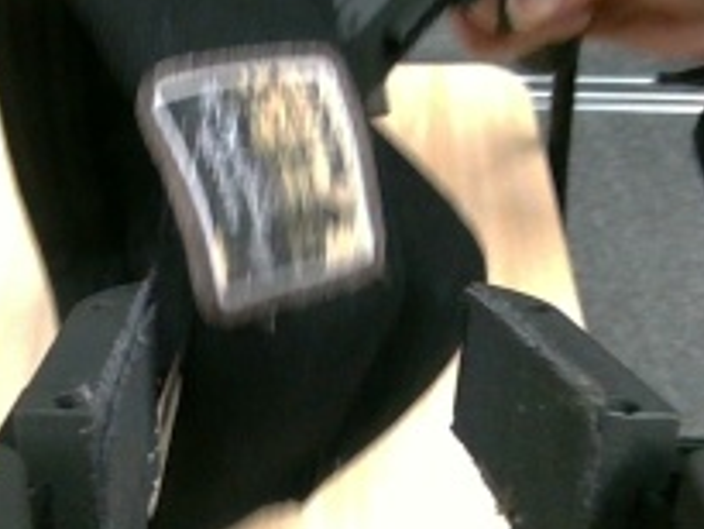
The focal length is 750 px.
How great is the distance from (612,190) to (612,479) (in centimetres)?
130.6

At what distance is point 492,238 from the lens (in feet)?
1.15

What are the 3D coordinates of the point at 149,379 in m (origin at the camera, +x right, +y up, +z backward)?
(-0.026, -0.015, -0.093)

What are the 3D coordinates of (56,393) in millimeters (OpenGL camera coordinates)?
(-30, -13, -71)

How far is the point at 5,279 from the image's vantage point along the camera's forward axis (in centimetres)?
32.0

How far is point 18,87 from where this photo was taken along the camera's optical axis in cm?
18.7

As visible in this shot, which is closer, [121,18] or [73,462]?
[73,462]

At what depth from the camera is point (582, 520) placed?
79 mm

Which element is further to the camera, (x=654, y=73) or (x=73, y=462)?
(x=654, y=73)

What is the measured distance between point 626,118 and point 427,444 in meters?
1.26

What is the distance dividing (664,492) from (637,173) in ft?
4.43

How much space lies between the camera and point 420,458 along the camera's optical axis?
28.5 cm

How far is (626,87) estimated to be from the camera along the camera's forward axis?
4.826 ft

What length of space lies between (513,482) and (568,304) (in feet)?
0.83

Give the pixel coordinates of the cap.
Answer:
(204, 142)

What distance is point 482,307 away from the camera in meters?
0.10

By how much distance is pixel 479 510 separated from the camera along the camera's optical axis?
0.902 feet

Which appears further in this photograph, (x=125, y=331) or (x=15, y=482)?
(x=125, y=331)
